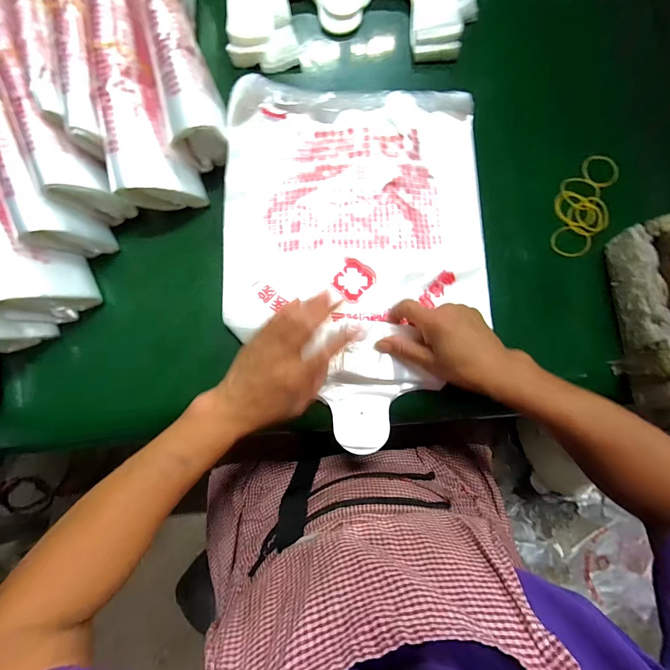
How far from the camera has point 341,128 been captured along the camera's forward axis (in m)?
0.393

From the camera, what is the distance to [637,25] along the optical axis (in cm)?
48.6

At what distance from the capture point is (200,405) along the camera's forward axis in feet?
0.954

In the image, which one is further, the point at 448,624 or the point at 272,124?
the point at 272,124

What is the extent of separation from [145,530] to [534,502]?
1065 millimetres

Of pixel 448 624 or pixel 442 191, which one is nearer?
pixel 448 624

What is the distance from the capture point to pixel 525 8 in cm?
67.4

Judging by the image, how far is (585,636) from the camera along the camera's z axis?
0.180m

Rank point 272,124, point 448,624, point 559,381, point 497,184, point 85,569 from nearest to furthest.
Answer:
point 448,624 < point 85,569 < point 559,381 < point 272,124 < point 497,184

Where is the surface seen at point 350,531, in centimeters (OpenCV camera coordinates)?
(1.2, 15.6, 25.4)

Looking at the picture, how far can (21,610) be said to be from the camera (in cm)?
20.8

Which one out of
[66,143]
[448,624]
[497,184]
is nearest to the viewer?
[448,624]

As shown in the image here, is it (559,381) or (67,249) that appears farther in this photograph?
(67,249)

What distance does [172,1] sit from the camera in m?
0.347

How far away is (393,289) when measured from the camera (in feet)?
1.184

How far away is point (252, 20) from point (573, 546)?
1379mm

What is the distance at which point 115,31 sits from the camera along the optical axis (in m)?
0.335

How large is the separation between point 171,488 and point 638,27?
2.856 feet

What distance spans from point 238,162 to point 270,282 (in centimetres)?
14.7

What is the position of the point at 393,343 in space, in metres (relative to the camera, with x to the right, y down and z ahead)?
(0.059, 0.008, 0.321)

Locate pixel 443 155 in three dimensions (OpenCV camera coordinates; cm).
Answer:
(13.2, -21.8, 38.8)

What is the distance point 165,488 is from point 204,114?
1.239 ft

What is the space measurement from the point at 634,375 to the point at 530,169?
61.7cm
